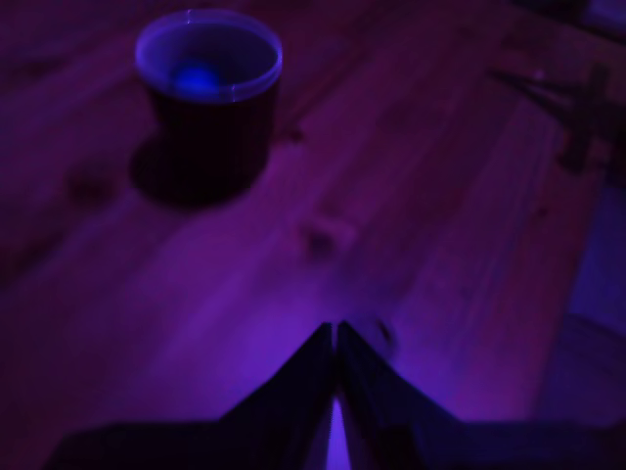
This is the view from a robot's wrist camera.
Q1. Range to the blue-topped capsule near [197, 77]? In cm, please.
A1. 28.6 centimeters

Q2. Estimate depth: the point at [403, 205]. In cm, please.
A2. 31.2 centimeters

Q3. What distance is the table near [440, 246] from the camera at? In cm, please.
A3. 29.4 centimeters

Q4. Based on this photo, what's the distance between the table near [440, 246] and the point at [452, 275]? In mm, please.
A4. 23 millimeters

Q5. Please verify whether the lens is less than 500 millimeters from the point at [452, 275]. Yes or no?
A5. yes

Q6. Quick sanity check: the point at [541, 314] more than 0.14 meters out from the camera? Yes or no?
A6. yes

